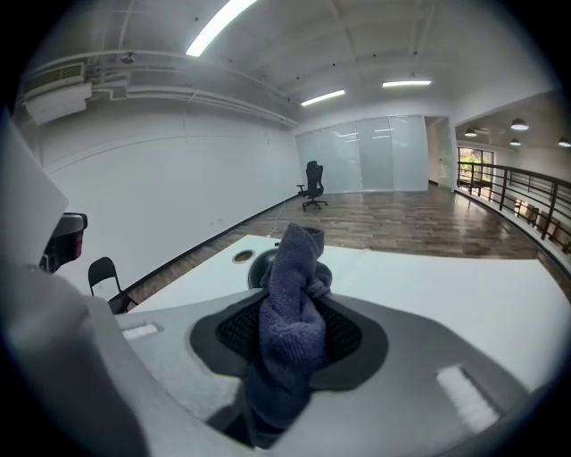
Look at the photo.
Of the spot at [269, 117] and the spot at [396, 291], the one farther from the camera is the spot at [269, 117].
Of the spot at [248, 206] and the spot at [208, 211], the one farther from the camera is the spot at [248, 206].
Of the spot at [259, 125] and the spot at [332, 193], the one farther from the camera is the spot at [332, 193].
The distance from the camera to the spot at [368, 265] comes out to 0.23 m.
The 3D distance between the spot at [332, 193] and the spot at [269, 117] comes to 2.93 m.
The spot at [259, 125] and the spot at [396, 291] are 4.19 m apart.
